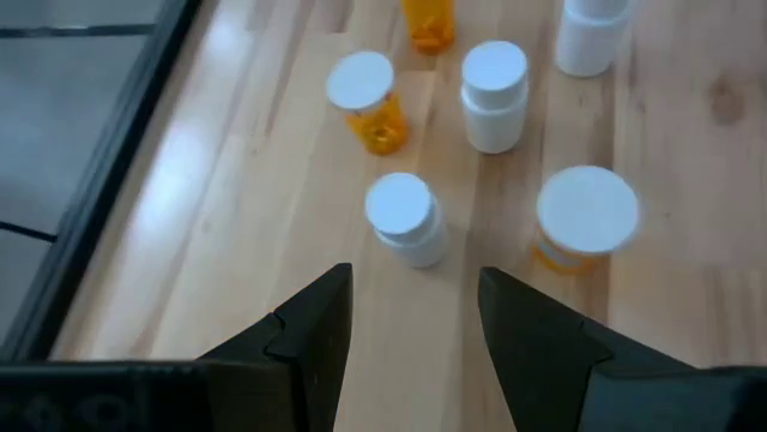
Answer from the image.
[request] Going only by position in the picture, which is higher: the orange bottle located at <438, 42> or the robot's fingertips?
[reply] The orange bottle located at <438, 42>.
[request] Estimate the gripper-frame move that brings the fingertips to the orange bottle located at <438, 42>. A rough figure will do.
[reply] Right by 3 cm / up by 8 cm / forward by 25 cm.
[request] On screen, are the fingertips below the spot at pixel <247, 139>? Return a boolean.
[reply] True.
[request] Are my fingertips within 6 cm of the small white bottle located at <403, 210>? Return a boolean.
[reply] False
